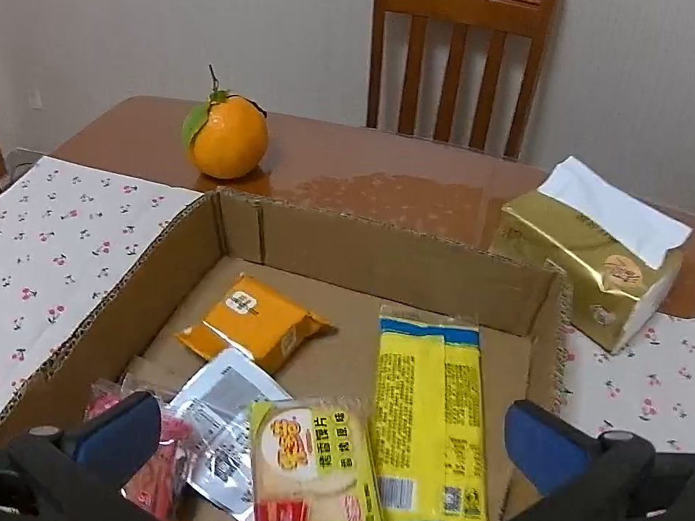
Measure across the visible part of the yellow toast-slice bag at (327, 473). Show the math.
True size: about 5.9 cm
Edge pixels: (252, 473), (372, 473)
Size in the image = 372 - 252 = 120 px
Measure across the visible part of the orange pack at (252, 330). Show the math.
True size: about 5.7 cm
Edge pixels: (222, 297), (284, 364)
Size in the image = sqrt((284 - 222)^2 + (364 - 297)^2) = 91 px
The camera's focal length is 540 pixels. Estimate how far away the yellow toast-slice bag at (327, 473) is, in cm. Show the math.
Depth = focal length * true size / size in the image = 540 * 5.9 / 120 = 26.6 cm
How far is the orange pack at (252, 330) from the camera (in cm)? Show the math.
Depth = focal length * true size / size in the image = 540 * 5.7 / 91 = 33.8 cm
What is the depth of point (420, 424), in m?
0.288
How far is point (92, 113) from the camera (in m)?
1.618
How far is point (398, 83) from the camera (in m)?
1.148
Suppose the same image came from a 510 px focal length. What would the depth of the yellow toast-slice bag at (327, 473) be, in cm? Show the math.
Depth = focal length * true size / size in the image = 510 * 5.9 / 120 = 25.1 cm
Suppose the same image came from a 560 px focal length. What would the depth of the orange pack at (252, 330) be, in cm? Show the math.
Depth = focal length * true size / size in the image = 560 * 5.7 / 91 = 35.1 cm
